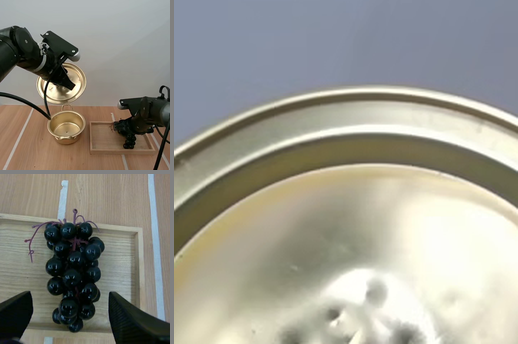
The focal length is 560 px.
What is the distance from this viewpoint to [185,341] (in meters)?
0.151

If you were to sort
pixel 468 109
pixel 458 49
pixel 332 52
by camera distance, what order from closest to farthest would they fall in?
pixel 468 109
pixel 332 52
pixel 458 49

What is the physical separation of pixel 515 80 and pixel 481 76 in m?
0.039

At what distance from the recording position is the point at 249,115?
15.4cm

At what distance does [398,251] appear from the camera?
147 millimetres

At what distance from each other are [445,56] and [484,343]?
27.4cm

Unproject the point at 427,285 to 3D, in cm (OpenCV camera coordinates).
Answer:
(2.1, 3.0, 14.4)

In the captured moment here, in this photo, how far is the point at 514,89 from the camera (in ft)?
1.428

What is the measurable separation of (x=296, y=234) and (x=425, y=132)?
0.044m

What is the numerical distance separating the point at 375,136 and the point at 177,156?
5.2 centimetres

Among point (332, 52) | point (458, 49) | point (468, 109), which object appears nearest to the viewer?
point (468, 109)

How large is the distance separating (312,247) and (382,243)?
19 mm

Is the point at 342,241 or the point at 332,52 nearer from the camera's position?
the point at 342,241

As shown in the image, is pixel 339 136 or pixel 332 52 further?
pixel 332 52

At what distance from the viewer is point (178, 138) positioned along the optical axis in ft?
1.035

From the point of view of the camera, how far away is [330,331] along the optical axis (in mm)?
144

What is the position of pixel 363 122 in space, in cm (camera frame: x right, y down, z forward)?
(0.5, -1.3, 14.9)

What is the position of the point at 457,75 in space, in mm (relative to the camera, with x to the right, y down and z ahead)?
(78, -68, 394)

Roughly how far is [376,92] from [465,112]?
24 mm

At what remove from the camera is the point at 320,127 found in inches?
5.93

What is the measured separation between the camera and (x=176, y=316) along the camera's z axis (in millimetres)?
153

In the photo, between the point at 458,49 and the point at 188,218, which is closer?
the point at 188,218

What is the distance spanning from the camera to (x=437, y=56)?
1.235ft
